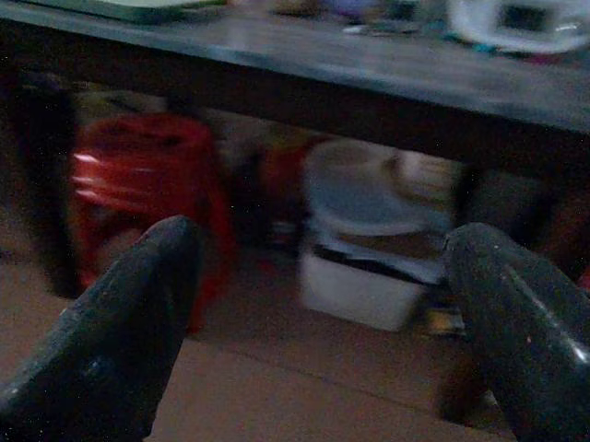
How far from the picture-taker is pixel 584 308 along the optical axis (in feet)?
0.206

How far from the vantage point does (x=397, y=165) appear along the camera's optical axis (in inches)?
42.87

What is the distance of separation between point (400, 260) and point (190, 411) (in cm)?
56.0

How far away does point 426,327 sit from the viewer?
3.215 feet

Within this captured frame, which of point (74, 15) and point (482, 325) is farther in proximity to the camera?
point (74, 15)

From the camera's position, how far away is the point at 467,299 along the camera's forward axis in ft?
0.285

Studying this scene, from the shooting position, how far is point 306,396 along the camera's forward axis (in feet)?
2.695

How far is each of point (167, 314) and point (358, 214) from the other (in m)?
0.859

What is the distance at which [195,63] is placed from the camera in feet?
1.596

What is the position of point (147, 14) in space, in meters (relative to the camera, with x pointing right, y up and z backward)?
(-0.207, 0.283, -0.510)

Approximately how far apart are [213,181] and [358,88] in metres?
0.498

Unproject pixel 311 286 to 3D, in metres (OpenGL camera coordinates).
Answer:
(0.038, -0.177, -0.947)

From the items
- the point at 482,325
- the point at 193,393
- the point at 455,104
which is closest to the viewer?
the point at 482,325

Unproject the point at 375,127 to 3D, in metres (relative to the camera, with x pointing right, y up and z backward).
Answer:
(0.104, 0.119, -0.487)

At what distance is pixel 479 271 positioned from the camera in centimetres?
8.2

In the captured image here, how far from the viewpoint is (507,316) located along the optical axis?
0.072 metres

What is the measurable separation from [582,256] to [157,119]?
0.873 m

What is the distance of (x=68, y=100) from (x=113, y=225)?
0.357m

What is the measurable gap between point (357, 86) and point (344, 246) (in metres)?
0.469

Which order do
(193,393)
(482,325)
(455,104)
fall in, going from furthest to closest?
1. (193,393)
2. (455,104)
3. (482,325)

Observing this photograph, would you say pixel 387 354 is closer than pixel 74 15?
No

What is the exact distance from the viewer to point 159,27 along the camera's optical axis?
0.518 meters

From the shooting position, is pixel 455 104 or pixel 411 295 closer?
pixel 455 104
